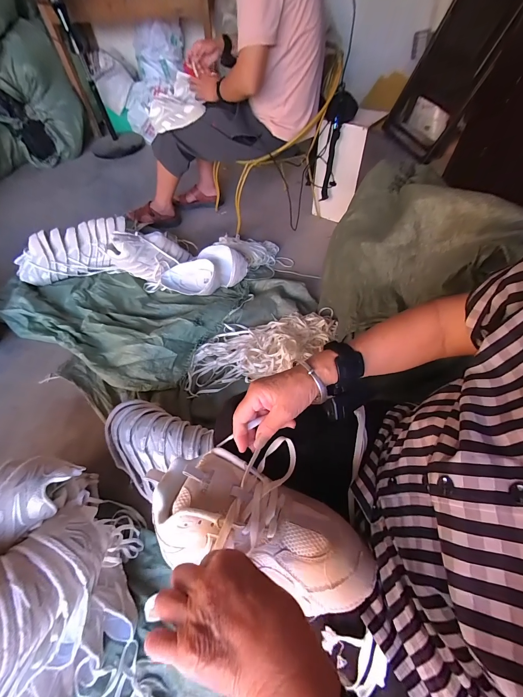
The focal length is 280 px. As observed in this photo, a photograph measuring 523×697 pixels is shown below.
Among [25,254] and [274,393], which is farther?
[25,254]

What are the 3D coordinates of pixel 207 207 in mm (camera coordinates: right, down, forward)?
(-319, -828, 1652)

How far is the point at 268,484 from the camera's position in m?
0.34

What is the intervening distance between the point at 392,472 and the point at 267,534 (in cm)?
14.9

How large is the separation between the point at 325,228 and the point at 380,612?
1.65 m

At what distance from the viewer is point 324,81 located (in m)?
1.16

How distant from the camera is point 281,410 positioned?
33.4 centimetres

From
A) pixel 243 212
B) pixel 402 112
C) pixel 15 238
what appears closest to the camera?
pixel 243 212

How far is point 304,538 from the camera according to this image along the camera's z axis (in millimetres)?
300

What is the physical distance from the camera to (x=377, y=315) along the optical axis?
74.6 cm

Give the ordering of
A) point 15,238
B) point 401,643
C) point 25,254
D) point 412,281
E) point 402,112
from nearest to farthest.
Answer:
point 401,643
point 412,281
point 25,254
point 15,238
point 402,112

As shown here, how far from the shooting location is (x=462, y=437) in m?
0.21

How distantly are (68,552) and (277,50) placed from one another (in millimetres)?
1548

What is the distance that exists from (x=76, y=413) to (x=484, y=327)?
971 mm

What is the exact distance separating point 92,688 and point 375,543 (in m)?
0.64

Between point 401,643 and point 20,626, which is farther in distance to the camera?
point 20,626

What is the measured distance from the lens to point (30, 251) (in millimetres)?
1158

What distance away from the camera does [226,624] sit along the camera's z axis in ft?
0.66

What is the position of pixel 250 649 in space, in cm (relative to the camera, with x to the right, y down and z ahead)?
(-0.8, 20.1, 18.8)

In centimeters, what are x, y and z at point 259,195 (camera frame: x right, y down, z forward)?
(-1.2, -74.3, 136.8)

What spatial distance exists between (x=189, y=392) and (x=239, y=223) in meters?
1.01

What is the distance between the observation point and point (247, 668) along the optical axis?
0.601 ft

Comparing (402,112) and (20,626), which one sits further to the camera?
(402,112)
